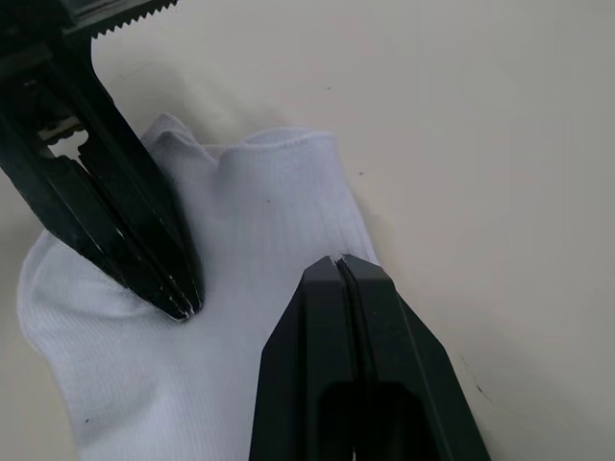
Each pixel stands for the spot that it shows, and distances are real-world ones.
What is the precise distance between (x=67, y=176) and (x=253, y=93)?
0.100 metres

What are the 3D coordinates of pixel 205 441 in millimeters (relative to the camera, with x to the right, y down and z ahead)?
(-24, 49, 87)

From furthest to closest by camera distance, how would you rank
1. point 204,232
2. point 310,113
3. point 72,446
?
1. point 310,113
2. point 204,232
3. point 72,446

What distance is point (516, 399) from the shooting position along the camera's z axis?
0.090 metres

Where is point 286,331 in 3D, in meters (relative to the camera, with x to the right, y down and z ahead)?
(-0.004, 0.018, 0.068)

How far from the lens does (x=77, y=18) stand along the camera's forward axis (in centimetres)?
9.9

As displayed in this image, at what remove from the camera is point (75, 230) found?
3.77 inches

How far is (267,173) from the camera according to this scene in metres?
0.119

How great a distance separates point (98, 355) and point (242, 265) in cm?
4.5

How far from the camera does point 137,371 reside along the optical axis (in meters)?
0.099

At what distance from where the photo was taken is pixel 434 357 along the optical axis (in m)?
0.063

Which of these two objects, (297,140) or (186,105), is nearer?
(297,140)

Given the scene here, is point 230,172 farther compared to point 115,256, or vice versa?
point 230,172

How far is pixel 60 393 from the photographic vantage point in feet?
0.316

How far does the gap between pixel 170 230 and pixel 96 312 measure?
0.108ft

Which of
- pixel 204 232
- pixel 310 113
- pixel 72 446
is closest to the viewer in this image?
pixel 72 446

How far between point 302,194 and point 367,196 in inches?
0.89

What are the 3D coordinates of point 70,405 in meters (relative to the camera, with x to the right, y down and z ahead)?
(-0.060, 0.044, 0.094)

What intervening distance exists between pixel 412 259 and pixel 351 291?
0.141ft

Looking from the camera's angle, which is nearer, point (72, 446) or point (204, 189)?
point (72, 446)

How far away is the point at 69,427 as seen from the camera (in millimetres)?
93

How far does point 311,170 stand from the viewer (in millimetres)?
118

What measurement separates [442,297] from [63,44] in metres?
0.124
